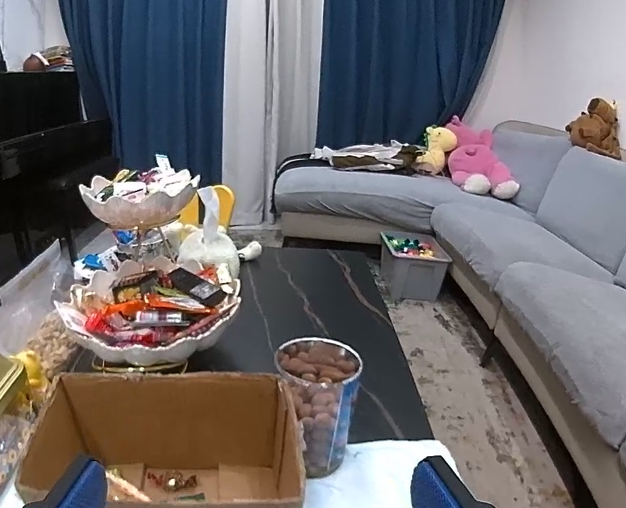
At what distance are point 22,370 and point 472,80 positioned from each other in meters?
2.89

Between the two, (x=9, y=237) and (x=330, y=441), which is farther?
(x=9, y=237)

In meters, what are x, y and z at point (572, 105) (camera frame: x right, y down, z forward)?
(1.494, -0.929, 1.960)

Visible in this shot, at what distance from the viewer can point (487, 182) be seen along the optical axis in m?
2.09

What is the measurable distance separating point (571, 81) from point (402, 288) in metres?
1.67

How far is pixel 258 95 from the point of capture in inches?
95.12

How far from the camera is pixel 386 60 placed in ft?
8.16

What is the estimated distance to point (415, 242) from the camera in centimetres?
190.1

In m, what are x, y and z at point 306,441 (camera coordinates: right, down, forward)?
(-0.004, 0.202, 0.419)

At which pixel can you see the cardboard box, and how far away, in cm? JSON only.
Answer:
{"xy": [179, 483], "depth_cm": 39.1}

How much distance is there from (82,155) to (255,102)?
1.06 meters

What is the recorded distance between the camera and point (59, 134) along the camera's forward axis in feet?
5.87

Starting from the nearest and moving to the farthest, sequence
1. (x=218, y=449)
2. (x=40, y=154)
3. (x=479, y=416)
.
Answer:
(x=218, y=449) < (x=479, y=416) < (x=40, y=154)

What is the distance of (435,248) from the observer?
1.82 metres

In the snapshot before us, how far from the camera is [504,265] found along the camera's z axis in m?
1.25

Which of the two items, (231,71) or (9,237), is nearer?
(9,237)

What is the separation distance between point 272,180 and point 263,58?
0.78 meters

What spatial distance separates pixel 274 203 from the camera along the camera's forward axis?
2080 mm
